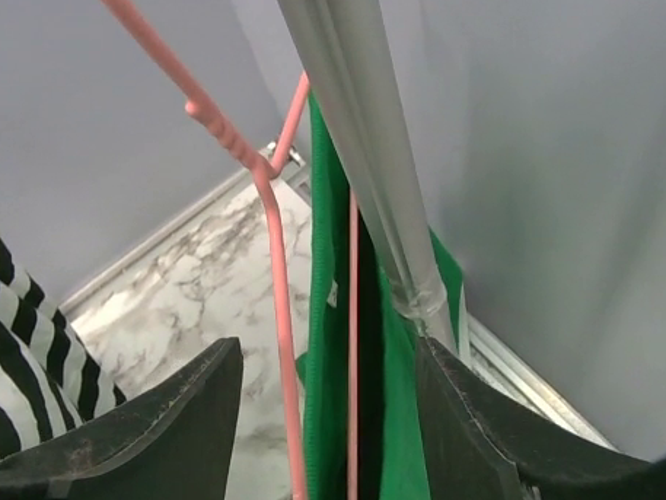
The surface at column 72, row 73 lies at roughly 22.6 in from the camera.
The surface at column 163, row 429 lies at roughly 3.5 in from the camera.
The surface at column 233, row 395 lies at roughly 5.5 in from the camera.
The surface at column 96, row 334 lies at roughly 27.4 in from the camera.
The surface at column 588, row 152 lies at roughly 13.5 in from the camera.
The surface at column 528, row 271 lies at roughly 19.4 in from the camera.
